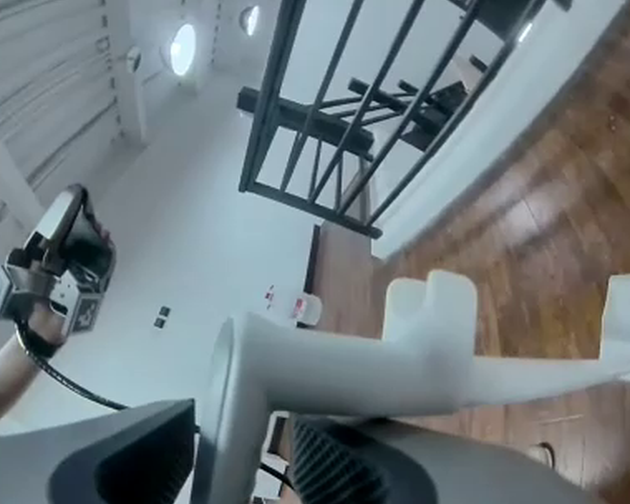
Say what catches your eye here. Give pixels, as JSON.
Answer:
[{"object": "dustpan handle", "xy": [440, 368]}]

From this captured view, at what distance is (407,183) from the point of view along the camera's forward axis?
121.0 cm

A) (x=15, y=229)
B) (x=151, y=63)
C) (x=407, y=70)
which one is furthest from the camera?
(x=407, y=70)

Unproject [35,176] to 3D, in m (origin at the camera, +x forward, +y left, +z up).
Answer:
(1.364, 2.492, 0.822)

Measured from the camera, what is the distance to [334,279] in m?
2.236

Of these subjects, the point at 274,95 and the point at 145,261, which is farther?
the point at 145,261

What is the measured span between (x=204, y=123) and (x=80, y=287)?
403.3 cm

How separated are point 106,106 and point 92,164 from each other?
28.98 inches

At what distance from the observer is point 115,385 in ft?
4.714

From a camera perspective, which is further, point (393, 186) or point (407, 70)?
point (407, 70)

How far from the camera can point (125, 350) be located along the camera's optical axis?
161.3cm

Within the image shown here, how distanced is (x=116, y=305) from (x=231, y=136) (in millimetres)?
2863

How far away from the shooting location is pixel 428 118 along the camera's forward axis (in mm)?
3203

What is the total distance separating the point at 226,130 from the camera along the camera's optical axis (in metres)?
3.486

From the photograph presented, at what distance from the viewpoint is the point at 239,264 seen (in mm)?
2492

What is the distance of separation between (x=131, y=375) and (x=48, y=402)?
809 mm

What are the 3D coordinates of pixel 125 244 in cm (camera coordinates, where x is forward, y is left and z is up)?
(204.4, 188.8, 11.9)

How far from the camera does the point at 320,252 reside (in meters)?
2.932
